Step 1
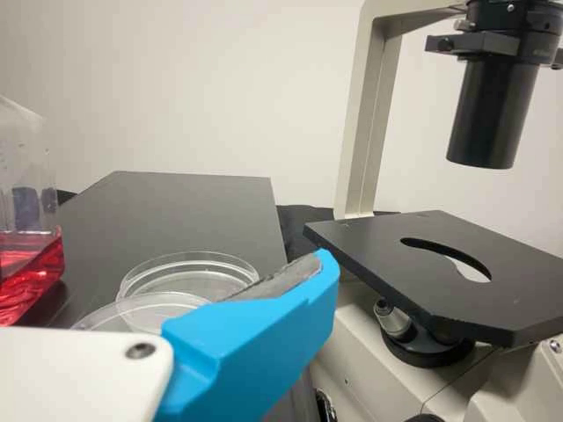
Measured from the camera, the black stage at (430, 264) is two hundred ninety-eight millimetres away.
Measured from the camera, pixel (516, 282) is two hundred eighty millimetres away.
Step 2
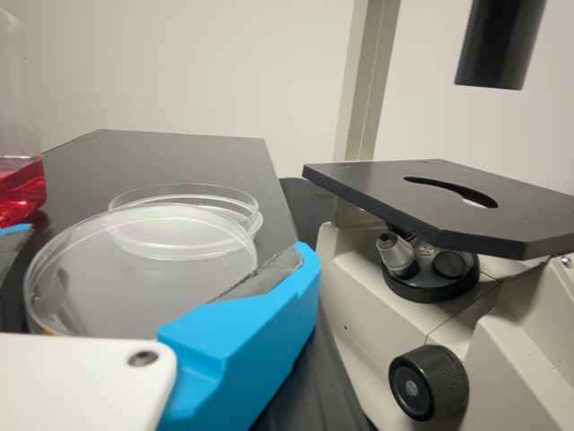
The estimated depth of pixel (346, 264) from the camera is three hundred sixty-nine millimetres.
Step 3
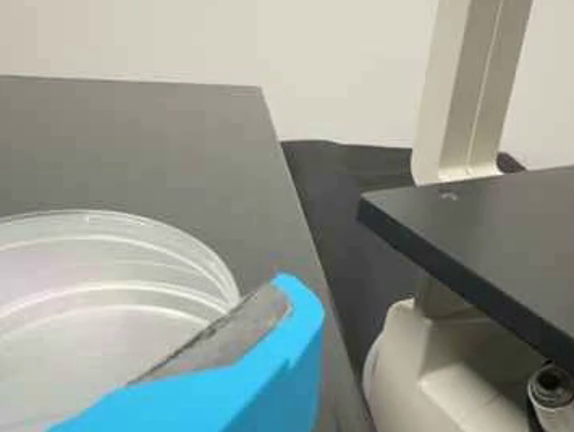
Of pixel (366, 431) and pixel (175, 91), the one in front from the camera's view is pixel (366, 431).
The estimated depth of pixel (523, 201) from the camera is three hundred seven millimetres.
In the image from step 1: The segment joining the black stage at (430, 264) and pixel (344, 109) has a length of seven hundred sixty-five millimetres.
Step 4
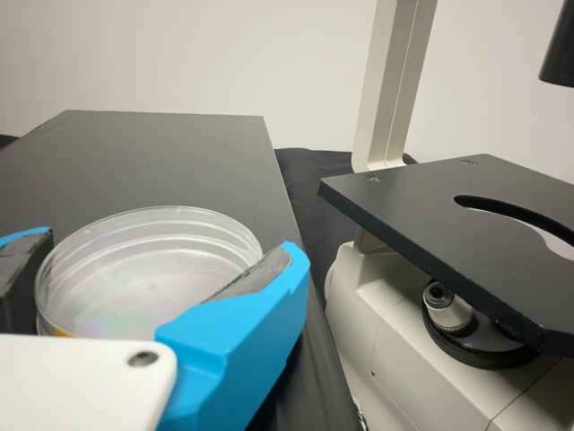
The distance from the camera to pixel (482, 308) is one hundred seventy-one millimetres.
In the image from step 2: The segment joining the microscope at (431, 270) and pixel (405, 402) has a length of ninety-nine millimetres.
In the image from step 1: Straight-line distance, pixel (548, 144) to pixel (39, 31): one thousand three hundred eight millimetres.
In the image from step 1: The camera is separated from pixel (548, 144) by one thousand eleven millimetres.
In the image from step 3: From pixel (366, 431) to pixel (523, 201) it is one hundred fifty-one millimetres.
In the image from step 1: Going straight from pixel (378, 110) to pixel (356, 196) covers ninety-four millimetres.
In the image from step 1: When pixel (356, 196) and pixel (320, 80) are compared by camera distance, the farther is pixel (320, 80).
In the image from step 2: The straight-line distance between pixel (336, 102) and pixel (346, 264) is seven hundred nineteen millimetres.
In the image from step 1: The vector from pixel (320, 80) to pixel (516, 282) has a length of seven hundred ninety-six millimetres.
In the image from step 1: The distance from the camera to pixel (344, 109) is nine hundred ninety-nine millimetres.
